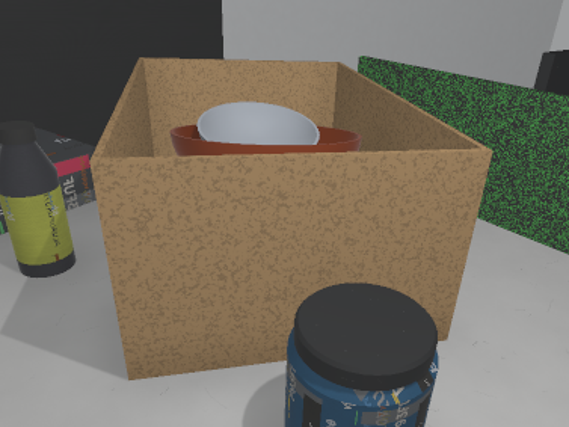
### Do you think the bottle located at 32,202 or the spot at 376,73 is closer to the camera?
the bottle located at 32,202

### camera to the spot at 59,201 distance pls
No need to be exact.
around 18 inches

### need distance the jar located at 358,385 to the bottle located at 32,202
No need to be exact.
around 14 inches

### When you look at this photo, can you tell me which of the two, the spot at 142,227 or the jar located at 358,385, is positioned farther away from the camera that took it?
the spot at 142,227

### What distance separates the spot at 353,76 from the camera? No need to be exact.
around 23 inches

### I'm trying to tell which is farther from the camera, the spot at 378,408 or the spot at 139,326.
the spot at 139,326

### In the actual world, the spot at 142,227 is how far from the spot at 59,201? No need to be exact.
around 8 inches

